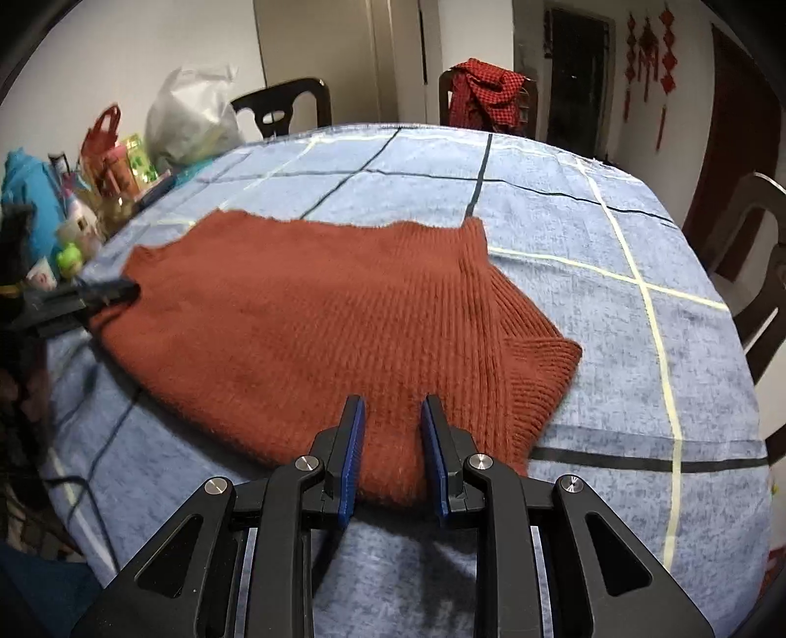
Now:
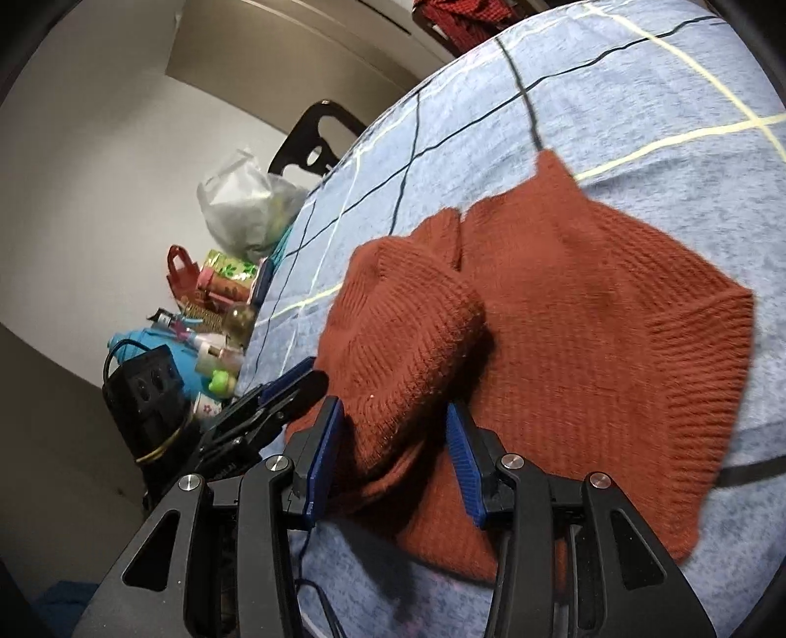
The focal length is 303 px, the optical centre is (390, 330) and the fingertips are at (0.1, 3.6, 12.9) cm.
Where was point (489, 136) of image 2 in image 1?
[434, 190]
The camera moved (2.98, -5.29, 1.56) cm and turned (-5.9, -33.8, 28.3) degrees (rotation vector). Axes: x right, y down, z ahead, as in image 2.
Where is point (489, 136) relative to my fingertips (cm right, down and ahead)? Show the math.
In image 1: (434, 190)
Lens distortion: too large to triangulate
Depth: about 21.6 cm
Right of the camera: about 8.7 cm
Down from the camera: about -17.0 cm
From the fingertips = (right, down, depth) - fingertips = (8.7, -17.0, 21.6) - (0.1, 3.6, 12.9) = (8.6, -20.6, 8.7) cm
Between the fingers? no
